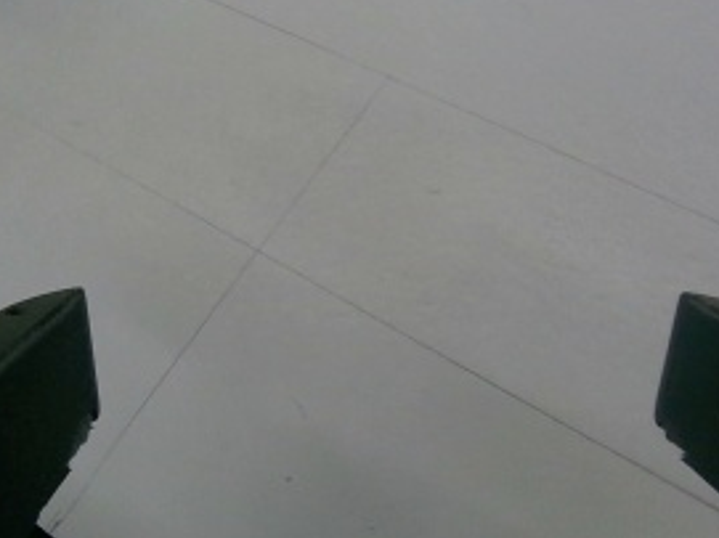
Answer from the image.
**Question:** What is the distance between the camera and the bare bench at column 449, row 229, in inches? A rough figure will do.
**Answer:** ~8 inches

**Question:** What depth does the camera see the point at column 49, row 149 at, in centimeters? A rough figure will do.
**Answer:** ~22 centimeters

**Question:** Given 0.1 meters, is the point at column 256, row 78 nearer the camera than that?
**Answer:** no

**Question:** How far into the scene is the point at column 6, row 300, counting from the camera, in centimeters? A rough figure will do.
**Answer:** ~19 centimeters

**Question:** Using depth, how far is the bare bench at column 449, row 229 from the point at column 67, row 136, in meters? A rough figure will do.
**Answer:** ~0.15 meters

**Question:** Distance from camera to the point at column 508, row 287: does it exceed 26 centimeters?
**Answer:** no

